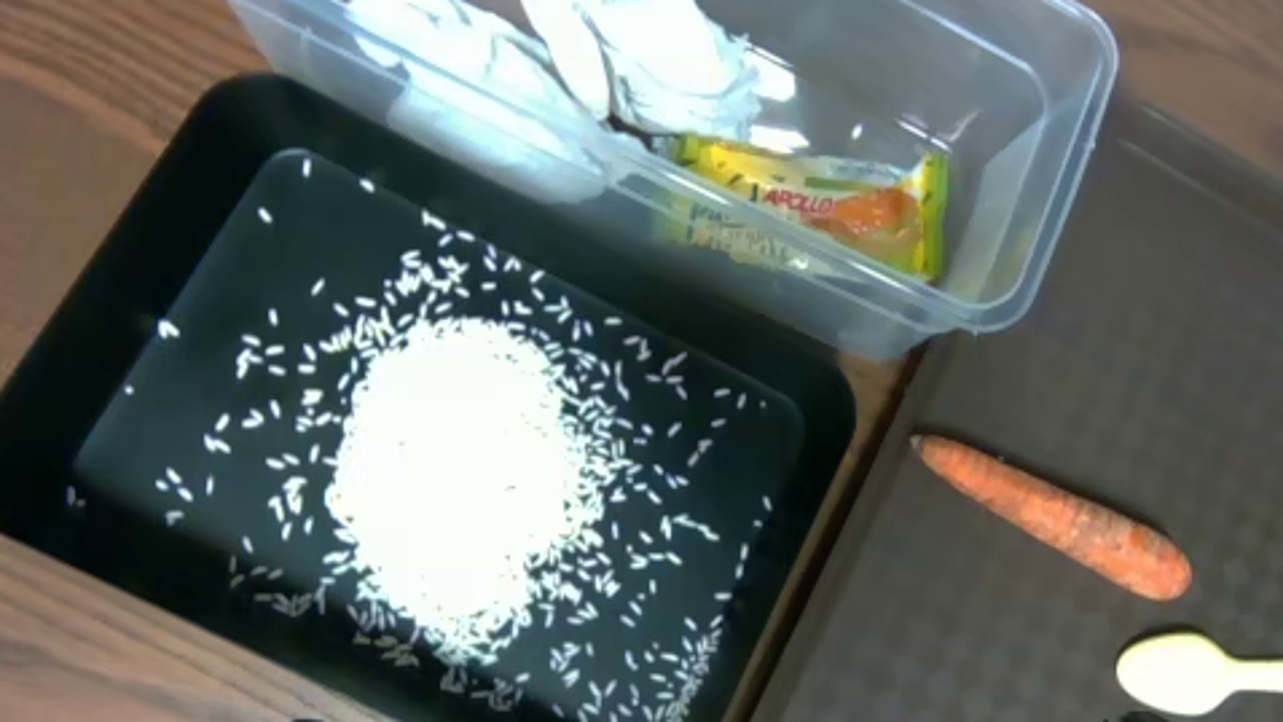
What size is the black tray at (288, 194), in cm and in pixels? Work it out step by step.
Physical size ~ 27.8 cm
Opposite edges: (84, 275), (773, 600)
Apparent size = sqrt((773 - 84)**2 + (600 - 275)**2) = 762 px
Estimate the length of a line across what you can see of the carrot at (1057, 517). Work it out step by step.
Physical size ~ 13.7 cm
Opposite edges: (914, 446), (1188, 583)
Apparent size = sqrt((1188 - 914)**2 + (583 - 446)**2) = 306 px
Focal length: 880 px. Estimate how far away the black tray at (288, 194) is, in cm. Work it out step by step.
Depth = focal length * physical size / apparent size = 880 * 27.8 / 762 = 32.1 cm
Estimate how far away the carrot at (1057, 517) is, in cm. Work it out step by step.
Depth = focal length * physical size / apparent size = 880 * 13.7 / 306 = 39.4 cm
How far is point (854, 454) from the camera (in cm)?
37.7
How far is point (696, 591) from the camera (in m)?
0.355
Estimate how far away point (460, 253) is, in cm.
35.8
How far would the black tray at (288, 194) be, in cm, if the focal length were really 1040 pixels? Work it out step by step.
Depth = focal length * physical size / apparent size = 1040 * 27.8 / 762 = 37.9 cm
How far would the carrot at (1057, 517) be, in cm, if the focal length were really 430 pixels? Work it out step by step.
Depth = focal length * physical size / apparent size = 430 * 13.7 / 306 = 19.3 cm
